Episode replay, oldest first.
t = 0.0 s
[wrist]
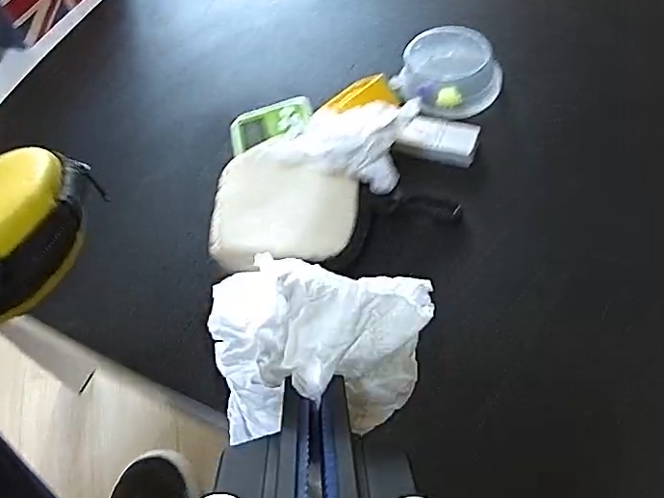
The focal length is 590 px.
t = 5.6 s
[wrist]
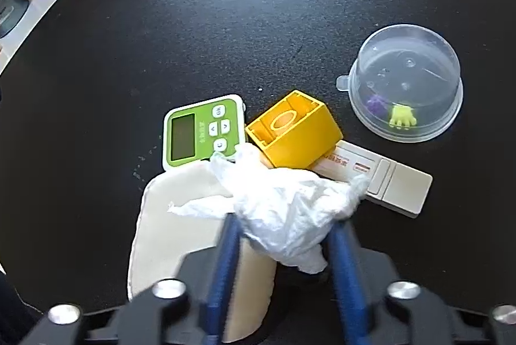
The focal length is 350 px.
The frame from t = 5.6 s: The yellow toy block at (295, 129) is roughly thirty-four millimetres across.
